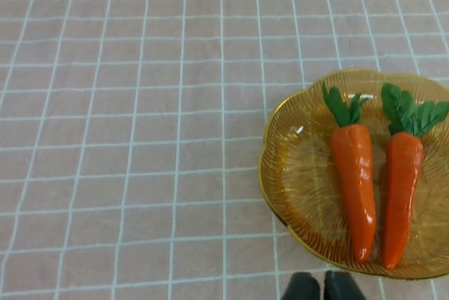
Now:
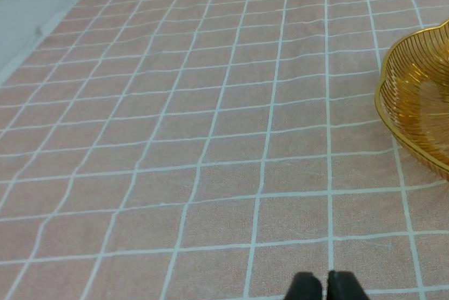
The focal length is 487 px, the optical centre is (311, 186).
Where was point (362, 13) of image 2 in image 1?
[253, 35]
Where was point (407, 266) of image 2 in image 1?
[272, 299]
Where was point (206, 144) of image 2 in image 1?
[126, 182]
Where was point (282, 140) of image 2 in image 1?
[187, 182]
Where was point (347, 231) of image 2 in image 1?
[236, 270]
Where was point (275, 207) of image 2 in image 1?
[185, 249]
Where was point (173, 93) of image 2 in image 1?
[89, 120]
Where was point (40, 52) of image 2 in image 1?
out of view
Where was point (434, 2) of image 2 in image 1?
[313, 29]
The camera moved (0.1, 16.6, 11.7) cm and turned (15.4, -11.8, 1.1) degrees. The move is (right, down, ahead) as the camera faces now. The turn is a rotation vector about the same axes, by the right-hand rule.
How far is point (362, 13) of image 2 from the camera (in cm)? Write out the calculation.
Same point in image 1: (253, 35)
Lens distortion: small
Corrected for the turn = (253, 35) rotated by (-15.4, 11.8, -1.1) degrees = (353, 171)
Parallax in y = 171 - 13 = 158 px
Pixels from centre = 171 - 186 = -15 px
Depth = (focal length * move down - pixels from centre * move ahead) / parallax = (487 * 16.6 - (-15) * 11.7) / 158 = (8084.2 - (-175.5)) / 158 = 8259.7 / 158 = 52.3 cm
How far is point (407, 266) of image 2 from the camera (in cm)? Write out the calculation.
Same point in image 1: (272, 299)
Lens distortion: small
Corrected for the turn = (272, 299) rotated by (-15.4, 11.8, -1.1) degrees = (378, 451)
Parallax in y = 451 - 266 = 185 px
Pixels from centre = 451 - 186 = 265 px
Depth = (focal length * move down - pixels from centre * move ahead) / parallax = (487 * 16.6 - 265 * 11.7) / 185 = (8084.2 - 3100.5) / 185 = 4983.7 / 185 = 26.9 cm
